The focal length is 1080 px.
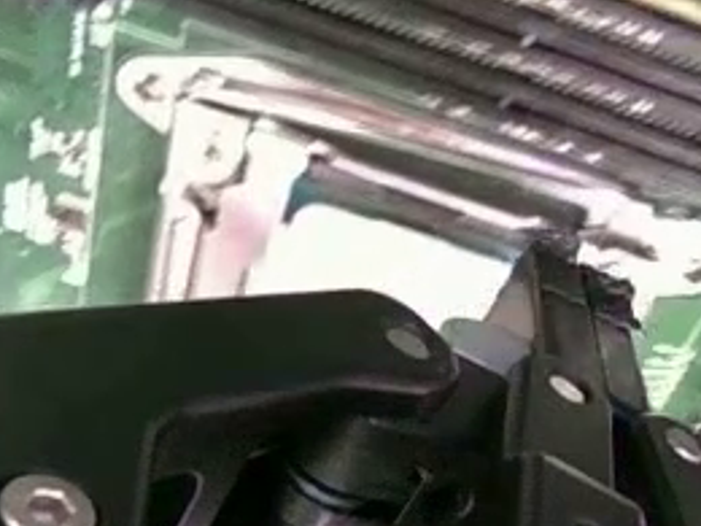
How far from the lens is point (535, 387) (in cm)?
11.4

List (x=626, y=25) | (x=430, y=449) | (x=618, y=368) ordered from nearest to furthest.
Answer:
(x=430, y=449) < (x=618, y=368) < (x=626, y=25)

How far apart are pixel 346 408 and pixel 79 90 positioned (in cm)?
9.8

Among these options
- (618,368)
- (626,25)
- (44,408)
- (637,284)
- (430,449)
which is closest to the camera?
(44,408)

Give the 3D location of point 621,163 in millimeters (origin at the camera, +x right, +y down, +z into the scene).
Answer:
(43, -16, 168)

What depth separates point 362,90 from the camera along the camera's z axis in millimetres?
170

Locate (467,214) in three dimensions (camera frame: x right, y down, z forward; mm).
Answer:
(19, -8, 175)

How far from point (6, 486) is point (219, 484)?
0.089 ft

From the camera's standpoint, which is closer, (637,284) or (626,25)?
(626,25)

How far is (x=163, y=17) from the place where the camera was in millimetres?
172

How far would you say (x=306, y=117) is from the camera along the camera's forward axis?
0.17m

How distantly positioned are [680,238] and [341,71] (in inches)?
2.41

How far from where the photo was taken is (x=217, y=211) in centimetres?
18.5

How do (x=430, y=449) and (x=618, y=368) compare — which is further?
(x=618, y=368)

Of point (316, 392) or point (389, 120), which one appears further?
point (389, 120)

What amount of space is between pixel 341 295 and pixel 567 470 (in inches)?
1.28

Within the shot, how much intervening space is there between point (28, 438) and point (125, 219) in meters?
0.12

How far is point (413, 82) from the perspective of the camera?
0.547 feet

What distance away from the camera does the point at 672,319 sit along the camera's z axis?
0.18 metres

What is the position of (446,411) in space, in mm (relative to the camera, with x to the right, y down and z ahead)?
(10, 16, 112)

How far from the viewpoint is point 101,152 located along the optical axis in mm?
187

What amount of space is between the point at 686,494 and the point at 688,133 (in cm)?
7.3

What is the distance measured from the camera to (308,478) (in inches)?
4.17
